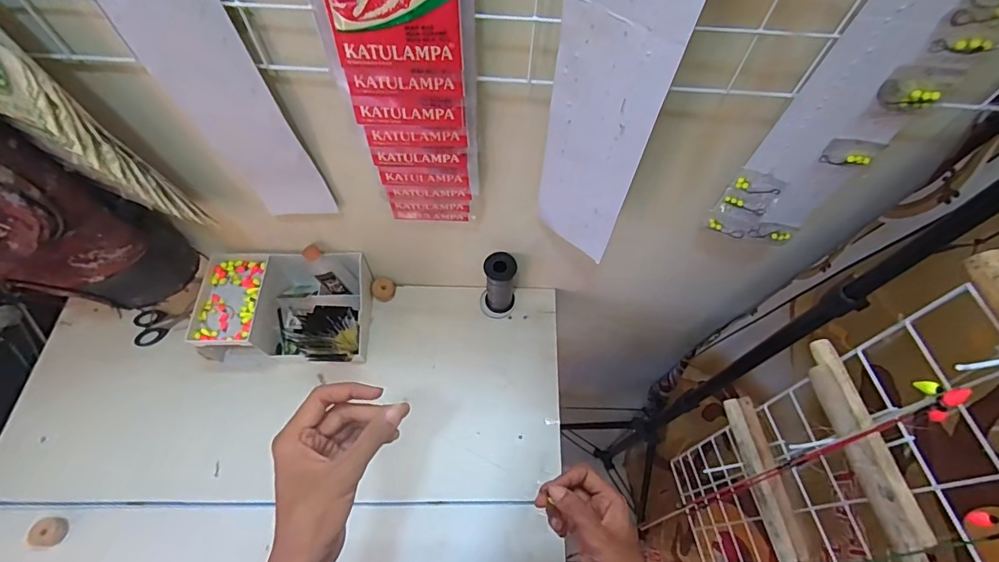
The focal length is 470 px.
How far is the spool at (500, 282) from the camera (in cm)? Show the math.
Edge pixels: (500, 251), (500, 314)
Physical span ≈ 10.1 cm
Apparent span = 314 − 251 = 63 px
Distance from the camera = focal length × physical span / apparent span = 470 × 10.1 / 63 = 75.3 cm
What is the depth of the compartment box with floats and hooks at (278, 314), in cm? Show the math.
Edge pixels: (193, 307), (370, 310)
Physical span ≈ 27.9 cm
Apparent span = √((370 − 193)² + (310 − 307)²) = 177 px
Distance from the camera = focal length × physical span / apparent span = 470 × 27.9 / 177 = 74.1 cm
